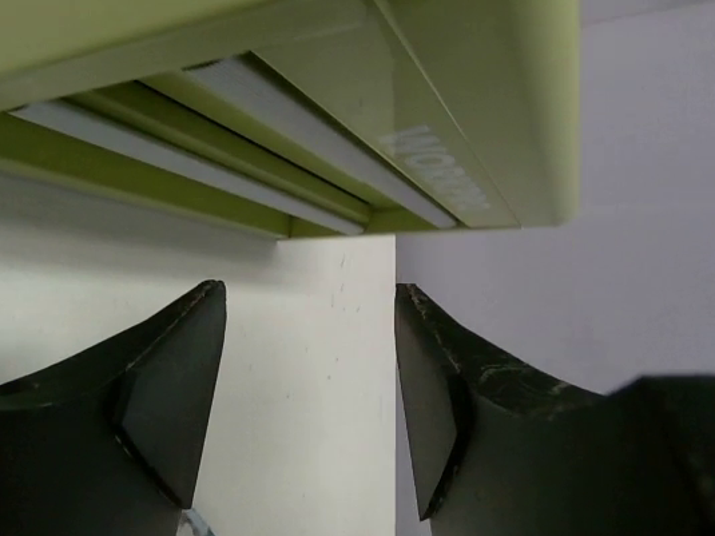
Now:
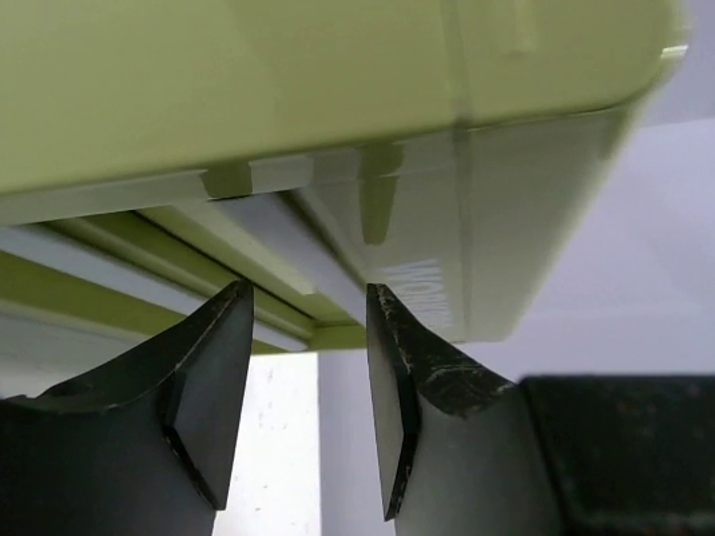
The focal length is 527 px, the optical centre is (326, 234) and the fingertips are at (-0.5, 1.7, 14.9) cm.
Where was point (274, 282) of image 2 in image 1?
[315, 164]
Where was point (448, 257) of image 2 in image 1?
[436, 123]
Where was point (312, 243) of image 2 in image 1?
[307, 113]
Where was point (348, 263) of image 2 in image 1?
[351, 135]
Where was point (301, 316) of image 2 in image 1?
[354, 200]
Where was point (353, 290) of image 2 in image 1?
[381, 171]
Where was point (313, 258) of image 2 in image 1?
[318, 131]
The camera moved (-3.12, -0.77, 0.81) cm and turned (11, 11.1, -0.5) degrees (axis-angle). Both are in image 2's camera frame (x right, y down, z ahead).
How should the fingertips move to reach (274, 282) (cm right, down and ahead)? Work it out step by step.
In image 1: (315, 164)
Lens distortion: small
With the camera's turn undone = (315, 164) rotated by (-11, -11.1, 0.5) degrees = (211, 265)
Shift in x = 211 − 274 = -63 px
Pixels from centre = 211 − 326 = -115 px
Depth = (focal length × move right − pixels from centre × move ahead) / shift = (527 × (-3.12) − (-115) × 0.81) / (-63) = (-1644.24 − (-93.15)) / (-63) = -1551.09 / (-63) = 24.6 cm
Right of the camera = (x − centre x) × depth / focal length = (274 − 326) × 24.6 / 527 = -2.4 cm
Down from the camera = (y − centre y) × depth / focal length = (282 − 234) × 24.6 / 527 = 2.2 cm
Offset = (right, down, depth) − fingertips = (-2.4, 2.2, 24.6) − (-0.5, 1.7, 14.9) = (-1.9, 0.5, 9.7) cm
Is that point where the fingertips would close? no
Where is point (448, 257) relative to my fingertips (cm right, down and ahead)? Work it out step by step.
In image 1: (436, 123)
Lens distortion: small
With the camera's turn undone = (436, 123) rotated by (-11, -11.1, 0.5) degrees = (331, 228)
Shift in x = 331 − 448 = -117 px
Pixels from centre = 331 − 326 = 5 px
Depth = (focal length × move right − pixels from centre × move ahead) / shift = (527 × (-3.12) − 5 × 0.81) / (-117) = (-1644.24 − 4.05) / (-117) = -1648.29 / (-117) = 14.1 cm
Right of the camera = (x − centre x) × depth / focal length = (448 − 326) × 14.1 / 527 = 3.3 cm
Down from the camera = (y − centre y) × depth / focal length = (257 − 234) × 14.1 / 527 = 0.6 cm
Offset = (right, down, depth) − fingertips = (3.3, 0.6, 14.1) − (-0.5, 1.7, 14.9) = (3.8, -1.1, -0.8) cm
Is that point where the fingertips would close? maybe
